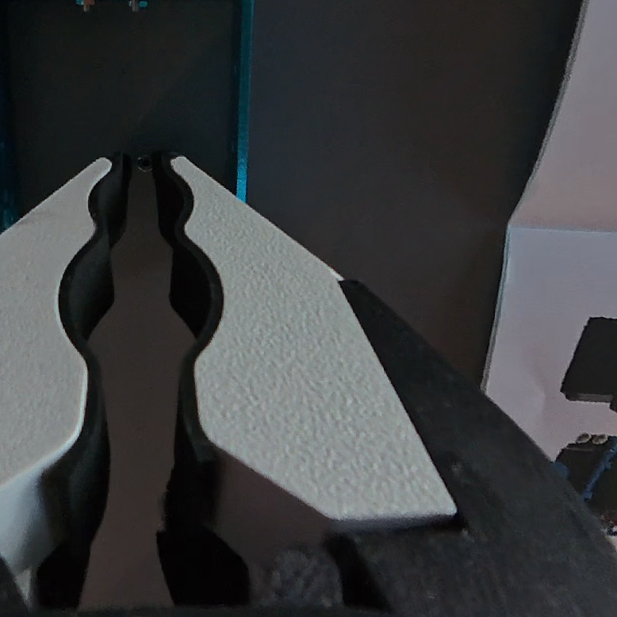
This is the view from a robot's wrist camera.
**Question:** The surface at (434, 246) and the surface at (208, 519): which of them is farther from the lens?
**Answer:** the surface at (434, 246)

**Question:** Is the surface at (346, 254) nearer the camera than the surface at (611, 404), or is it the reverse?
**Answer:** That would be the surface at (346, 254).

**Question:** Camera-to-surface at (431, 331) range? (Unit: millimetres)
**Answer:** Depth: 181 mm.

